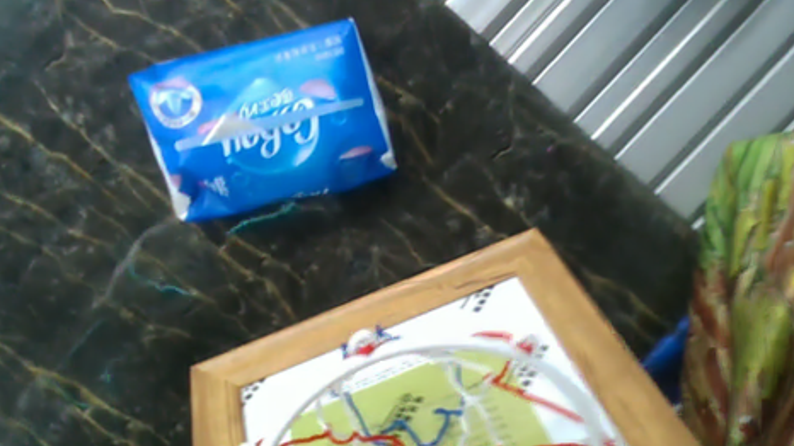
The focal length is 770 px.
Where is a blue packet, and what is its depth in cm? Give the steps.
Pixel: (261, 109)
Opposite edges: (154, 150), (378, 97)
Apparent size = sqrt((378 - 154)**2 + (150 - 97)**2) = 230 px
Real size ~ 13.8 cm
Depth = focal length * real size / apparent size = 770 * 13.8 / 230 = 46.2 cm
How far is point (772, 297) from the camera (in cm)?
49.4
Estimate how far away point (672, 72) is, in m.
0.54
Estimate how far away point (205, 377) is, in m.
0.52
